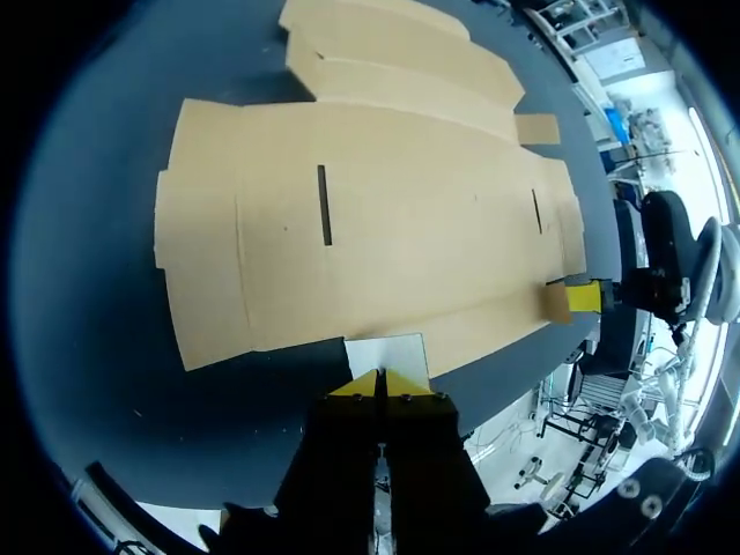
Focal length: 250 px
Checking pixel (515, 158) against pixel (244, 156), the one with less depth is pixel (244, 156).
In this image, pixel (495, 452) is behind pixel (544, 288) by roughly 110 cm.
From the viewpoint of this photo, pixel (399, 306) is 13 cm away.
Looking through the camera, pixel (544, 317) is about 19 cm away.
Pixel (458, 286) lies at roughly 15 cm from the camera.
